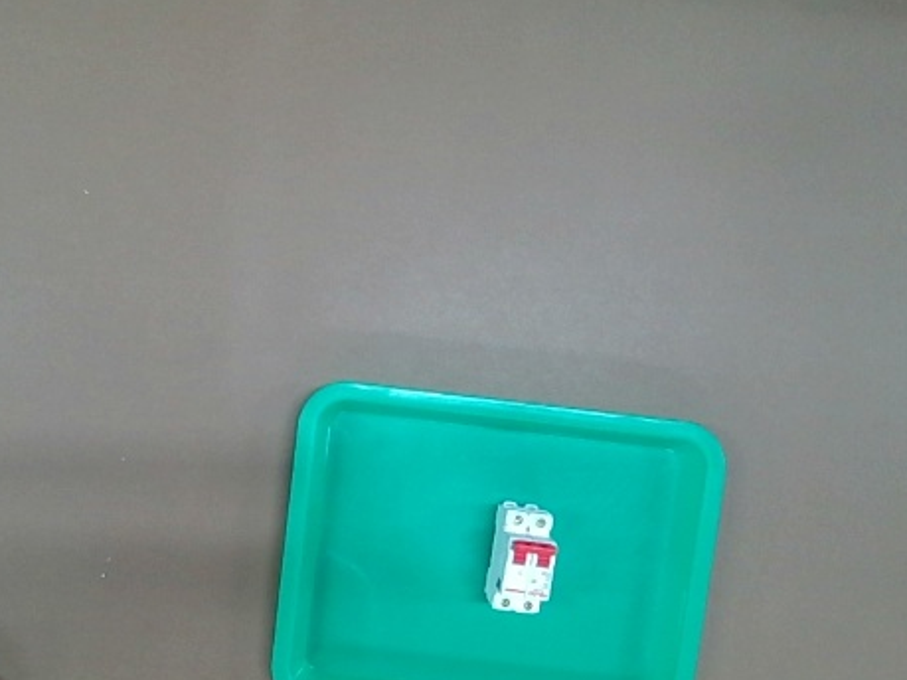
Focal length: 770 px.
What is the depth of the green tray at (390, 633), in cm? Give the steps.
Real size: about 33.4 cm
Edges: (284, 542), (706, 591)
Apparent size = sqrt((706 - 284)^2 + (591 - 542)^2) = 425 px
Distance = focal length * real size / apparent size = 770 * 33.4 / 425 = 60.5 cm
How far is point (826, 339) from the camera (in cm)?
60.8
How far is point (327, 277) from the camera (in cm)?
61.0
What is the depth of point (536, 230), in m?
0.60
